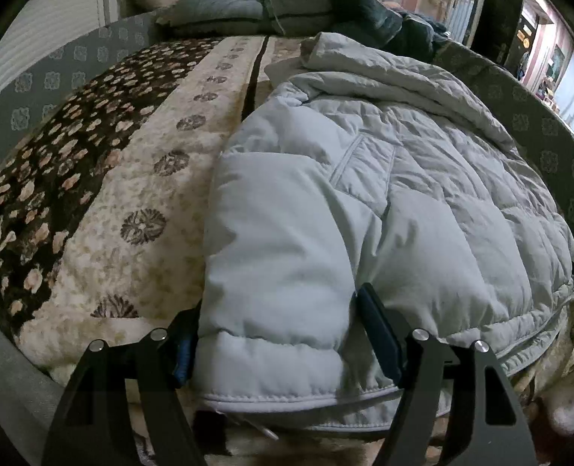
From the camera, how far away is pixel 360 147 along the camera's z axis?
0.650 ft

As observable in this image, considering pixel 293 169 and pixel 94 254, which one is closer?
pixel 293 169

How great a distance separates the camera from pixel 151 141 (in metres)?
0.260

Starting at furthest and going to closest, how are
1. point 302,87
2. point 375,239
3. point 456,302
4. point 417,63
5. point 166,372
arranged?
1. point 417,63
2. point 302,87
3. point 375,239
4. point 456,302
5. point 166,372

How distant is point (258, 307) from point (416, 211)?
11.0 cm

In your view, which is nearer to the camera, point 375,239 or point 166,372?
point 166,372

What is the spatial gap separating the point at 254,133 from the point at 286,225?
114mm

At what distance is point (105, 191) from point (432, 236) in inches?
12.13

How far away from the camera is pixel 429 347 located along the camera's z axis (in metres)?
0.061

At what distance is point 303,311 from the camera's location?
0.087 meters

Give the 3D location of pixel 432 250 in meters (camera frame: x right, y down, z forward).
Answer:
(0.078, 0.009, 0.108)

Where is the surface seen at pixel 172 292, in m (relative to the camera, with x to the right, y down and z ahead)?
(-0.083, 0.043, 0.152)

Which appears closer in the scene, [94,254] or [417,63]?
[94,254]

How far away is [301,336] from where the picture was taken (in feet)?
0.268

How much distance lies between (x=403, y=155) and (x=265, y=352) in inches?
8.25

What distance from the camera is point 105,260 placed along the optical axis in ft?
0.516

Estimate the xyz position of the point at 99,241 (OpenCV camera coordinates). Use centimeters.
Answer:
(-17.7, 0.8, 16.8)

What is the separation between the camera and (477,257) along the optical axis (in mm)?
125

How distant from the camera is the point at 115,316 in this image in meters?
0.133

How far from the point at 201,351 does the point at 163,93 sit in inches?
19.31

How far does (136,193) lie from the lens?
0.674 feet

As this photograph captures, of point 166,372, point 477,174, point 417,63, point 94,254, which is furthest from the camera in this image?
point 417,63

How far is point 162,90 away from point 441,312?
556 mm
